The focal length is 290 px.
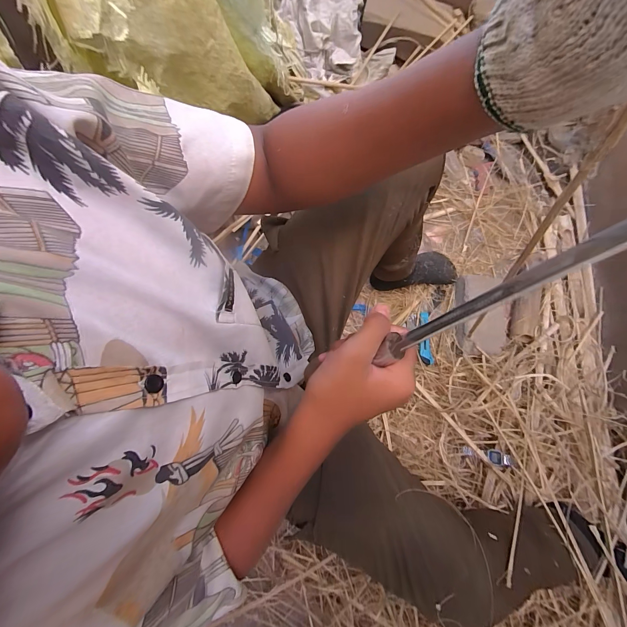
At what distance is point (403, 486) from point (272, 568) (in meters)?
0.41

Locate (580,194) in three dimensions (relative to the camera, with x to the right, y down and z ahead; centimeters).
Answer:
(76.3, -34.0, 83.5)

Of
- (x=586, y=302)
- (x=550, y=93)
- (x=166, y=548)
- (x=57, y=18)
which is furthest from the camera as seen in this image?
(x=586, y=302)

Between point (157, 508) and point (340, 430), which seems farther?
point (340, 430)

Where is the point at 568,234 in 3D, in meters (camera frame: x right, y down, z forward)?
(0.722, -0.222, 0.826)

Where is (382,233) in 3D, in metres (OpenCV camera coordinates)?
(0.098, -0.113, 0.414)

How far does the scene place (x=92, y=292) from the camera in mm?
170

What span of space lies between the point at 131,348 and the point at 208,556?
8.55 inches

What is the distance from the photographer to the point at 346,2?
0.80 metres

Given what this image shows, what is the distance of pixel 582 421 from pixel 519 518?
25.5 cm

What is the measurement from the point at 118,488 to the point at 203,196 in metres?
0.21

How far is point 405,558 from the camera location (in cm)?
39.2

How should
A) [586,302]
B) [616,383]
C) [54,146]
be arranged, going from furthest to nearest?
[586,302], [616,383], [54,146]

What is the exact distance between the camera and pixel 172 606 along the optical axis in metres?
0.22

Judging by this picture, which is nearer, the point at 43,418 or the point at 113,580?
the point at 43,418

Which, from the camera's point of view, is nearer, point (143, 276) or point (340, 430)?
point (143, 276)

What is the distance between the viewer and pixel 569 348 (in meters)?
0.73

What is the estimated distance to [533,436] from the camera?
0.66 metres

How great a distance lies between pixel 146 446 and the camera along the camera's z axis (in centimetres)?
17.8

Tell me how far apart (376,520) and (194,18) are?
0.73 m

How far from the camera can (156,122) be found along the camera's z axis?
216 millimetres

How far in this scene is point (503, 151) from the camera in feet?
2.82

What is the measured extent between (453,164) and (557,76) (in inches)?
34.41
